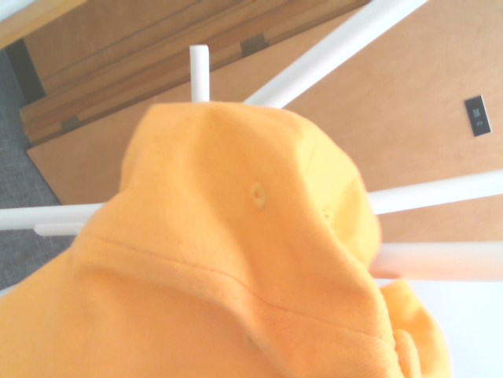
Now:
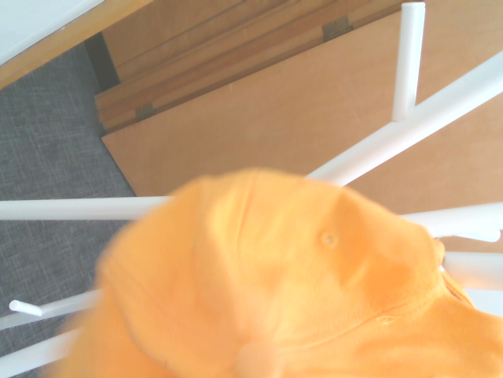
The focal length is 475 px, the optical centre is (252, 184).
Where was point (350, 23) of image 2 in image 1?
[266, 40]
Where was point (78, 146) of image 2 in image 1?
[1, 160]
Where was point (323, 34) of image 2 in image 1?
[241, 50]
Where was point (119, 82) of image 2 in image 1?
[44, 95]
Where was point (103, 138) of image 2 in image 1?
[28, 152]
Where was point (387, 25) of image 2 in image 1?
[299, 42]
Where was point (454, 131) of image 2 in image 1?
[364, 141]
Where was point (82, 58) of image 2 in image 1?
[6, 71]
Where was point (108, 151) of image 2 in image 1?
[34, 164]
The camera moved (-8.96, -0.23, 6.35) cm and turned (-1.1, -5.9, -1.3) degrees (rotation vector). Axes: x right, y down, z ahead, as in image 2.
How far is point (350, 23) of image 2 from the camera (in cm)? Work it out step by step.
Match in image 1: (266, 40)
Lens distortion: small
With the camera's turn undone = (266, 40) rotated by (1.1, 5.9, 1.3) degrees = (319, 30)
Disparity in x = 319 - 350 = -31 px
Pixels from centre = 319 - 252 = 67 px
Depth = (focal length × move right - pixels from centre × move ahead) / disparity = (475 × (-8.96) - 67 × 6.35) / (-31) = (-4256 - 425.45) / (-31) = -4681.45 / (-31) = 151.0 cm
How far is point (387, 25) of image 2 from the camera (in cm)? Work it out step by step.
Match in image 1: (299, 42)
Lens distortion: small
With the camera's turn undone = (299, 42) rotated by (1.1, 5.9, 1.3) degrees = (353, 31)
Disparity in x = 353 - 387 = -34 px
Pixels from centre = 353 - 252 = 101 px
Depth = (focal length × move right - pixels from centre × move ahead) / disparity = (475 × (-8.96) - 101 × 6.35) / (-34) = (-4256 - 641.35) / (-34) = -4897.35 / (-34) = 144.0 cm
